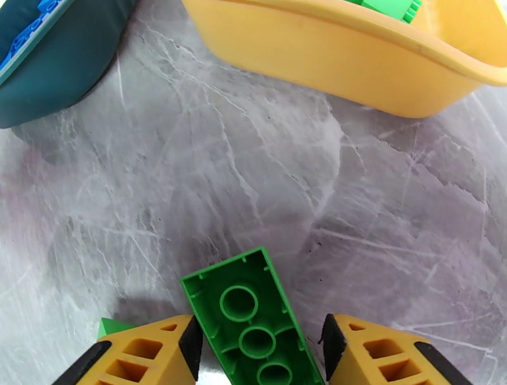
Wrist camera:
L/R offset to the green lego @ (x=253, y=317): left by 0.004 m
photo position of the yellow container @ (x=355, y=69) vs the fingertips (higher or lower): higher
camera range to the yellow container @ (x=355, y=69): 0.083 m
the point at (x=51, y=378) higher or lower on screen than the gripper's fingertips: lower
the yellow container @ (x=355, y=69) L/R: right
